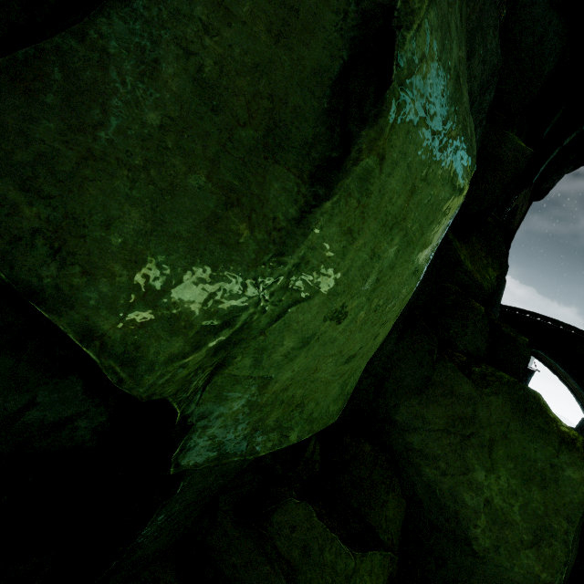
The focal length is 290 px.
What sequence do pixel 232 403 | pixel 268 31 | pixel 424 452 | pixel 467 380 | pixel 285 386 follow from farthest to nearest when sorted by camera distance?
1. pixel 467 380
2. pixel 424 452
3. pixel 285 386
4. pixel 232 403
5. pixel 268 31

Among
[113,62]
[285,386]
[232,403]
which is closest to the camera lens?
[113,62]

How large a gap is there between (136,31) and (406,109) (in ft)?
3.85

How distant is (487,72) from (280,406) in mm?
4903

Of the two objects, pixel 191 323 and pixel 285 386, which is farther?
pixel 285 386

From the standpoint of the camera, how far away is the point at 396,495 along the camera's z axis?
4203 mm

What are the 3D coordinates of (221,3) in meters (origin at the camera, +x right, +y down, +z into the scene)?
(-0.27, -1.12, 1.13)

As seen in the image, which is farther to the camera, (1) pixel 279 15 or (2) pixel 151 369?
(1) pixel 279 15

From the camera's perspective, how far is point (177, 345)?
1.20m

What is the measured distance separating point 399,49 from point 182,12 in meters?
0.93

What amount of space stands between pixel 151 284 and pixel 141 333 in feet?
0.64

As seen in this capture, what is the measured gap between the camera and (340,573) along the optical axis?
317cm

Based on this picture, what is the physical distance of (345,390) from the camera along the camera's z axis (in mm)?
2871

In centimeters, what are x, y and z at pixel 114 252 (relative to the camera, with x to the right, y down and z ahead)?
(-63, -14, 103)

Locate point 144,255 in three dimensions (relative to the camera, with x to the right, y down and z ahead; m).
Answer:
(-0.55, -0.13, 1.08)

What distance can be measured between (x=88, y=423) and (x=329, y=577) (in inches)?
120

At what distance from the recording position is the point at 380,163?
1420mm

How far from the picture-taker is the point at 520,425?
4586 millimetres

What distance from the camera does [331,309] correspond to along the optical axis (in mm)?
1725

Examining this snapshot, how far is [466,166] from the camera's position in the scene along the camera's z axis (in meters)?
2.21

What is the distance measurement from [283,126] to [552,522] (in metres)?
6.12

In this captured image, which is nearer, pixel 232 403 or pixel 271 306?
pixel 271 306

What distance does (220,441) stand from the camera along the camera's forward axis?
6.38 feet
